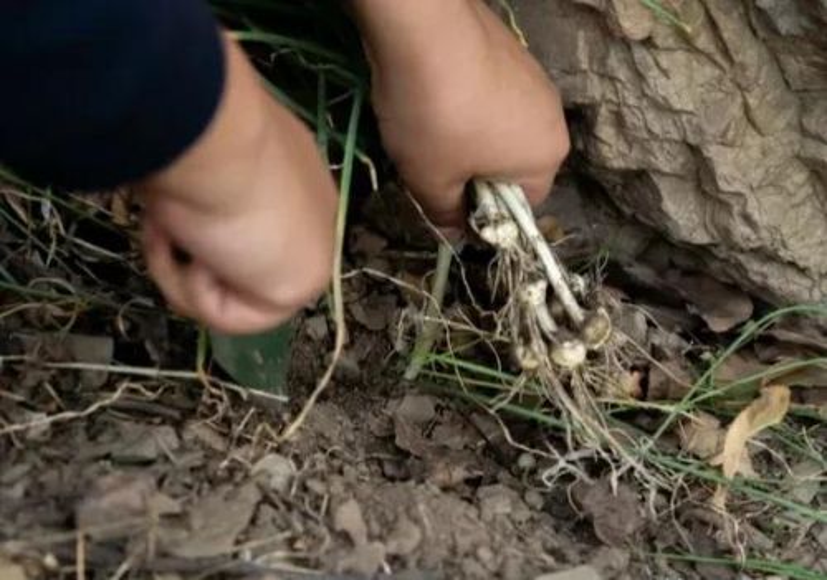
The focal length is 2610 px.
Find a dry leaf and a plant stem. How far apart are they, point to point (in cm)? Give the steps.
Dry leaf: pixel (748, 430), depth ≈ 100.5 cm
Plant stem: pixel (334, 265), depth ≈ 93.0 cm
Offset across the image ≈ 16.9 cm
Depth offset = 100.5 - 93.0 = 7.5 cm
Straight-line distance = sqrt(offset across the image^2 + depth offset^2) = sqrt(16.9^2 + 7.5^2) = 18.5 cm
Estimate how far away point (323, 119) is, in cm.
97.5
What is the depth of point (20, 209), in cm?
99.1
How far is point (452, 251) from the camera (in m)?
1.000
